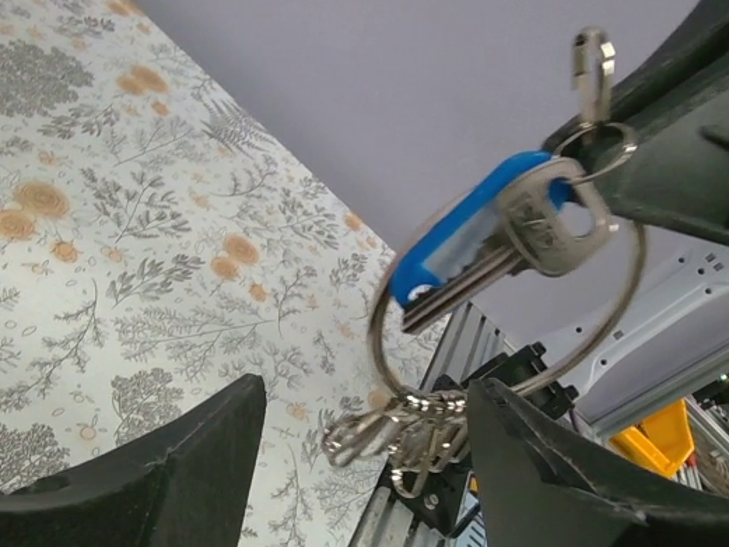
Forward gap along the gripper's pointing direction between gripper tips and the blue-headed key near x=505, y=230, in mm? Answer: Around 8 millimetres to go.
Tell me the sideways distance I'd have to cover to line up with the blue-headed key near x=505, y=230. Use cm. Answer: Probably 3.1 centimetres to the right.
